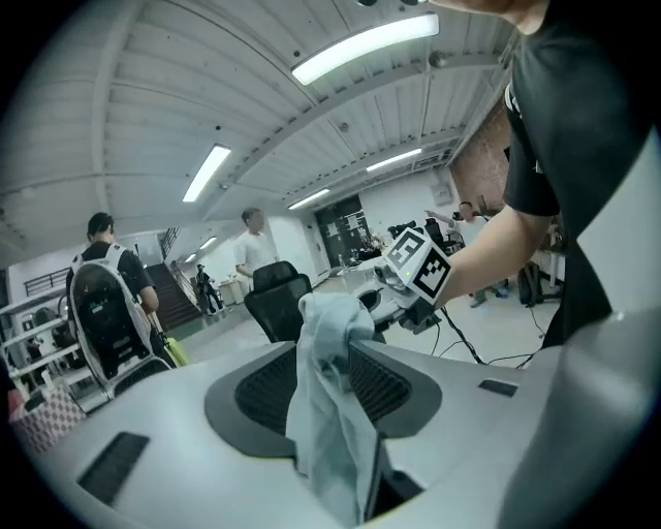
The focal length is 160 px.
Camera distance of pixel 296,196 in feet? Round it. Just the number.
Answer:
13
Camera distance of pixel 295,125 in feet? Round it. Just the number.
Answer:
5
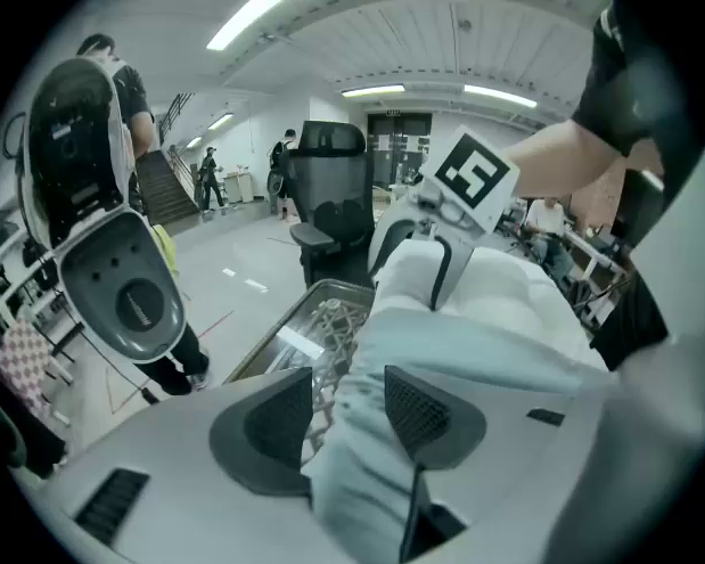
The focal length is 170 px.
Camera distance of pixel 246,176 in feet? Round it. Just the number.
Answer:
12
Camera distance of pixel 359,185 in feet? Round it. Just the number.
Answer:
3
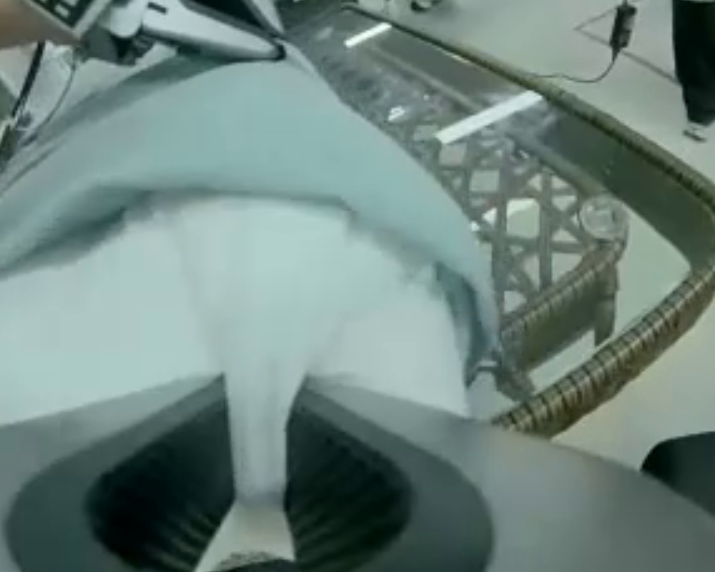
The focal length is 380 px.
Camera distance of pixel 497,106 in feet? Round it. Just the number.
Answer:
1
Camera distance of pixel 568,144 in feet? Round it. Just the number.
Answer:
1
